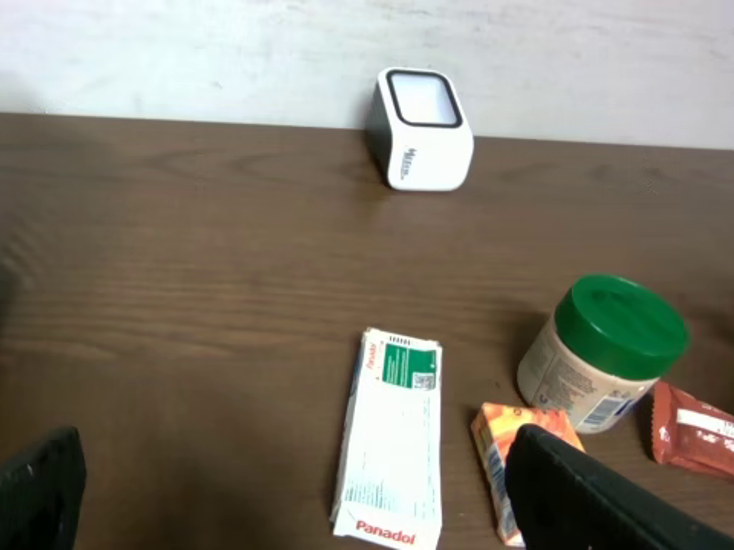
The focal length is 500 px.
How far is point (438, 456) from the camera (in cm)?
27.3
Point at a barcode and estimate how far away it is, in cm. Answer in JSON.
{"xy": [609, 404], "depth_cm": 28.8}
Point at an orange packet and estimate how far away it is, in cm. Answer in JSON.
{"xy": [500, 419], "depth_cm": 28.7}
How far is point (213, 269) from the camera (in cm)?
40.0
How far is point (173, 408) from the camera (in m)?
0.303
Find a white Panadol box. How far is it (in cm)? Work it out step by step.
Pixel: (389, 486)
Edge pixels: (344, 432), (438, 446)
Apparent size = √((438 - 344)² + (446 - 432)²) = 95 px
True size ≈ 5.3 cm
Depth = focal length · true size / apparent size = 500 · 5.3 / 95 = 27.9 cm
